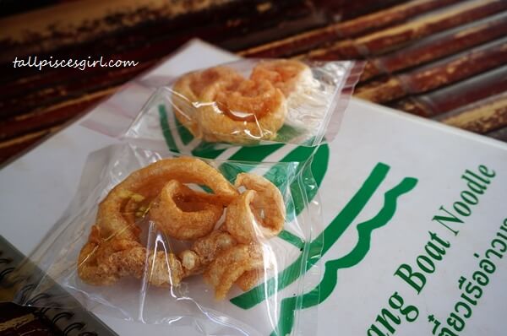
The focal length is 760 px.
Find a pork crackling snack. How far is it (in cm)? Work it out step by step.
Pixel: (186, 224)
Edges: (88, 240), (284, 214)
Apparent size = sqrt((284 - 88)^2 + (240 - 214)^2) = 198 px
True size ≈ 8.6 cm
Depth = focal length * true size / apparent size = 760 * 8.6 / 198 = 33.0 cm
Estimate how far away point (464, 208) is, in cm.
36.0
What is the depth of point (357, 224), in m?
0.357
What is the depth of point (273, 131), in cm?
38.1
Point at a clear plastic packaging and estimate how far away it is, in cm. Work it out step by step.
Pixel: (248, 105)
Edges: (133, 121), (351, 91)
Apparent size = sqrt((351 - 133)^2 + (121 - 91)^2) = 220 px
True size ≈ 11.4 cm
Depth = focal length * true size / apparent size = 760 * 11.4 / 220 = 39.4 cm
